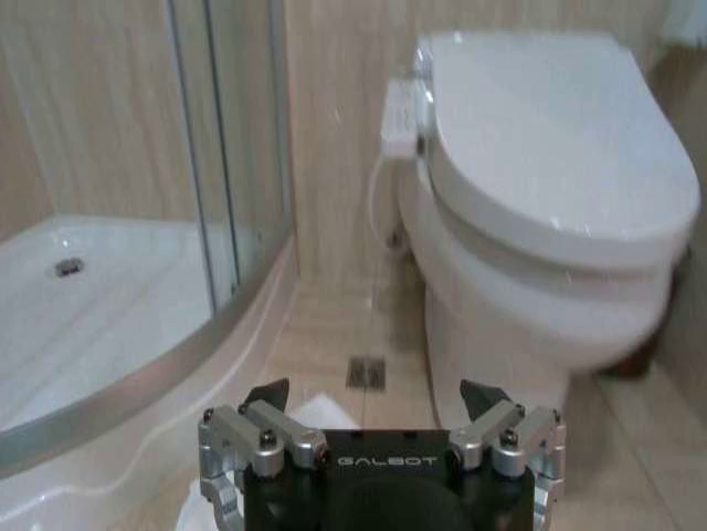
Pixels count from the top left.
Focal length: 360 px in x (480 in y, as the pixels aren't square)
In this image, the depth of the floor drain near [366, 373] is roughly 91.8 cm.
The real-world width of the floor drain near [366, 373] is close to 9.8 cm.
